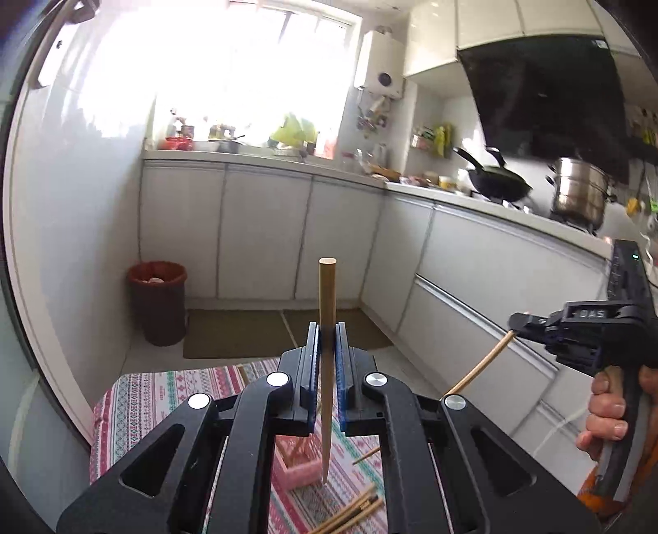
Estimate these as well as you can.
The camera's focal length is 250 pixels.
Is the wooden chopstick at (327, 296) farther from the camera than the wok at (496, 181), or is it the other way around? the wok
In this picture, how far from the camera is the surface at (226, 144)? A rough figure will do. 1207 mm
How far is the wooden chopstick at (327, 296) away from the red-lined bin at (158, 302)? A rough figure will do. 939 mm
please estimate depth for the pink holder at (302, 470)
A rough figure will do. 265 mm
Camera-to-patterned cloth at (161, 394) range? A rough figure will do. 393 mm
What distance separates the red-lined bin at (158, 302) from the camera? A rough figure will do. 786 mm
